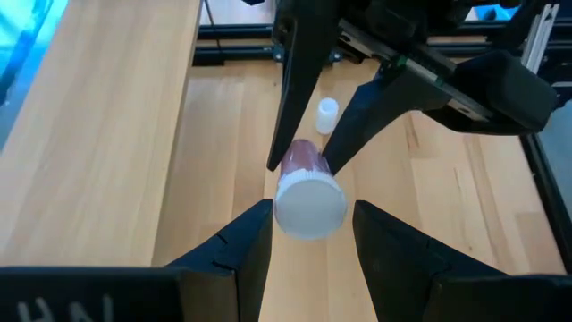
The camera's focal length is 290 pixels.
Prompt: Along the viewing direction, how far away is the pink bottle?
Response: 11 centimeters

